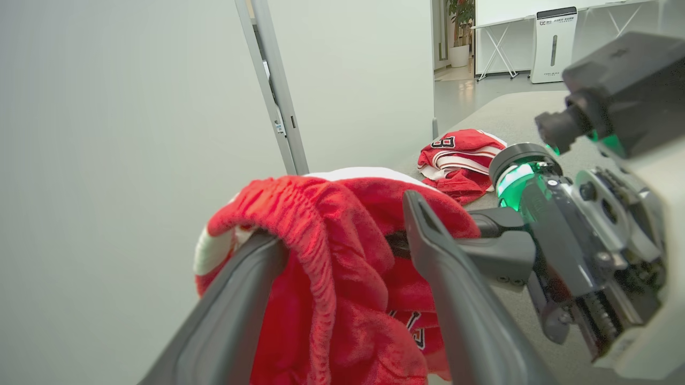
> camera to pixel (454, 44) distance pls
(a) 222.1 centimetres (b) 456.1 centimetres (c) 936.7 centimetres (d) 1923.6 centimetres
(b) 456.1 centimetres
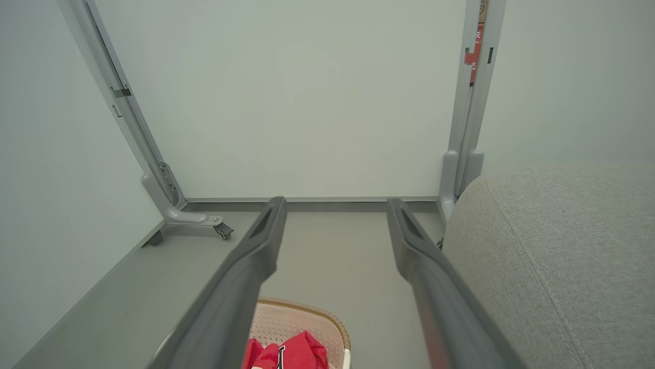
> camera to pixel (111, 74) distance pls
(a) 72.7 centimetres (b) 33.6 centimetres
(a) 72.7 centimetres
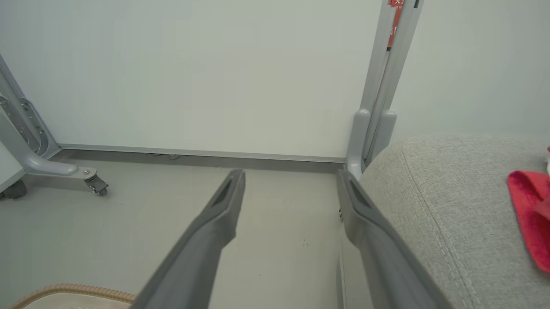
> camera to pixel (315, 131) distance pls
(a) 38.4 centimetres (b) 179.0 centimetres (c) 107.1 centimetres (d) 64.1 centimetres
(d) 64.1 centimetres
